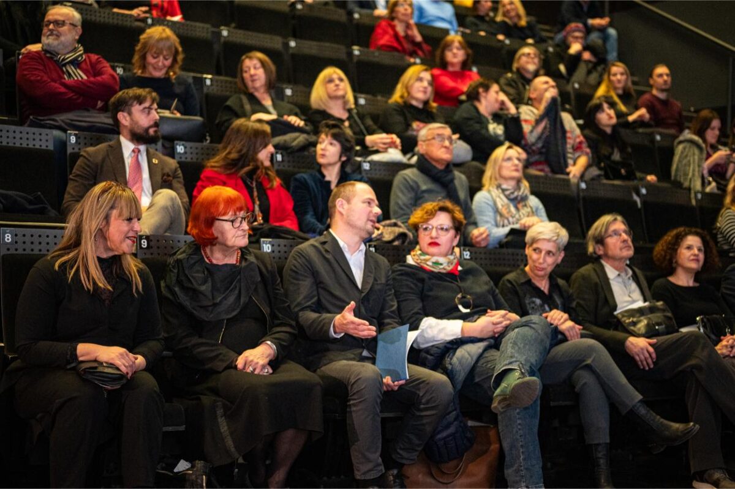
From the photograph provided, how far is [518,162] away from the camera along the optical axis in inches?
187

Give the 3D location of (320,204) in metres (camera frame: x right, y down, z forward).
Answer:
(-0.24, -0.21, 4.29)

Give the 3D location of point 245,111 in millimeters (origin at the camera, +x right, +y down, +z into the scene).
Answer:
(-704, -773, 4848)

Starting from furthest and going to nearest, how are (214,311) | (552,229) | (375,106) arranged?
(375,106) > (552,229) > (214,311)

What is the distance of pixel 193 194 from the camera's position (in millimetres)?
4012

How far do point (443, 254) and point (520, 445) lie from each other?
95cm

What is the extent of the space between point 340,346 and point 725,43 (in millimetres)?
5821

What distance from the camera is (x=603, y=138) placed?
20.0ft

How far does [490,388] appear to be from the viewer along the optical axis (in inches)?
132

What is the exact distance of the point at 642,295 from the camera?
4211mm

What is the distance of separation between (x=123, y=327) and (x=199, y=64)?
3126 millimetres

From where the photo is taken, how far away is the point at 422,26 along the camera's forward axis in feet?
23.8

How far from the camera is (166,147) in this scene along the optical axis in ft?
14.1

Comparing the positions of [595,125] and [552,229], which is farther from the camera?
[595,125]

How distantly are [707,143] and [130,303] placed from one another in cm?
514

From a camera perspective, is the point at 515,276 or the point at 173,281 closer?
the point at 173,281

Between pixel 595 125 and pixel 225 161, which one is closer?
pixel 225 161

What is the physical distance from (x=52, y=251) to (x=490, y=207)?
250 cm

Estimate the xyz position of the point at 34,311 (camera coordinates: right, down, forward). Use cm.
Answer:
(-106, 21, 265)

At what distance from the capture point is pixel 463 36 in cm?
735

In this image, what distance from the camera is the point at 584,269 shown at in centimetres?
418

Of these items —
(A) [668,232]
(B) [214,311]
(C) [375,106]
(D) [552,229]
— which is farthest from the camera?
(C) [375,106]

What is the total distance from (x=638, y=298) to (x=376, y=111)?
234 cm
